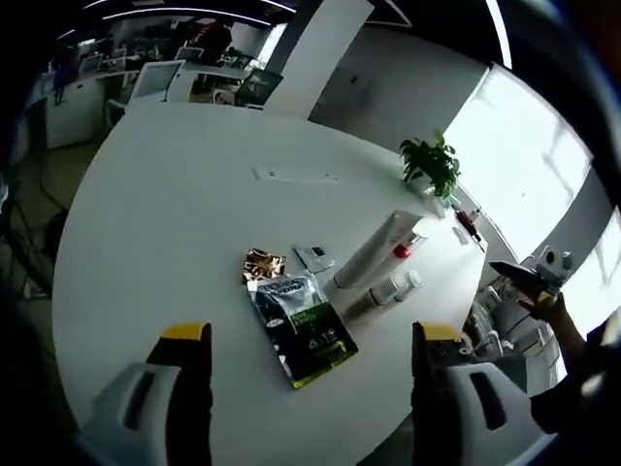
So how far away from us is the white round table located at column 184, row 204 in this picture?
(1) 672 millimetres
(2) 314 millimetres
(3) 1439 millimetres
(2)
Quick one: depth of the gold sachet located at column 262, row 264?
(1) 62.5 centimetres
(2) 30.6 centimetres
(2)
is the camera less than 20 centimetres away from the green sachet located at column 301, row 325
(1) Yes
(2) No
(2)
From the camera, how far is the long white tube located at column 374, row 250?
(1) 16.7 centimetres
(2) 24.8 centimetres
(2)
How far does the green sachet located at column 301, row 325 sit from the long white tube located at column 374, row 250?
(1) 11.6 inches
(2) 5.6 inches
(2)
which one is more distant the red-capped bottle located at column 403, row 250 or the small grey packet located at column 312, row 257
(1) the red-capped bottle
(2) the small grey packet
(2)
